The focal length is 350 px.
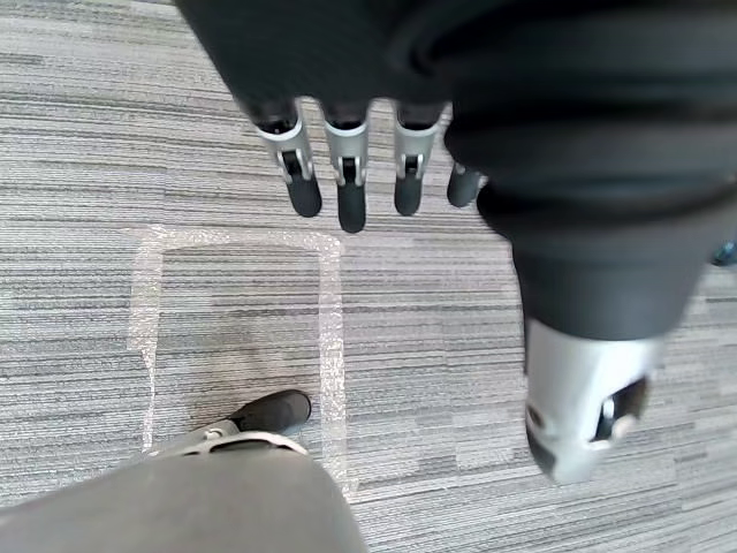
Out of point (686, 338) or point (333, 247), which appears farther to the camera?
point (686, 338)

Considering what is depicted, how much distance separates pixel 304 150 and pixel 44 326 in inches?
22.27

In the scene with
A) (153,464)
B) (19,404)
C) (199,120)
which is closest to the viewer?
(153,464)

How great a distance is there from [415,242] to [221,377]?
392mm

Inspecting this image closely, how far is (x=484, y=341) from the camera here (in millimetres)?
643

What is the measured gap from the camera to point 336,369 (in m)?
0.56

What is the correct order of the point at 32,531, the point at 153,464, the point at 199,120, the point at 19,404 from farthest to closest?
the point at 199,120, the point at 19,404, the point at 153,464, the point at 32,531

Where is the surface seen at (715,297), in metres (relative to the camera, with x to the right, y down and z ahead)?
(0.806, 0.026, 0.843)

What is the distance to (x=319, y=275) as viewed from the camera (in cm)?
58.6

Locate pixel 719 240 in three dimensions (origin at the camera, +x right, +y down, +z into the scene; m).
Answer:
(0.048, -0.007, 0.050)

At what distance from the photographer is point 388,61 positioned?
57 millimetres

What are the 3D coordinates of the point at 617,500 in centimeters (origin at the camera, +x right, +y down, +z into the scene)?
(44.5, 40.2, 65.8)

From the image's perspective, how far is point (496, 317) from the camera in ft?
2.16

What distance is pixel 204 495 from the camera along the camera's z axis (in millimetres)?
168

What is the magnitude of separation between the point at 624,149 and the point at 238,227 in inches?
23.07

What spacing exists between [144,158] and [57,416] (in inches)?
15.31

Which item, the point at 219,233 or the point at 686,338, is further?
the point at 686,338

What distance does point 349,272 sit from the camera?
23.63 inches

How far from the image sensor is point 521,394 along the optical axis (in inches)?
25.31

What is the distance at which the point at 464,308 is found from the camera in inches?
25.41

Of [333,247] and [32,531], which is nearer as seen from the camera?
[32,531]

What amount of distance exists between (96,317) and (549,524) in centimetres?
80.3

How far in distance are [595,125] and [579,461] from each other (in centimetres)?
6.3
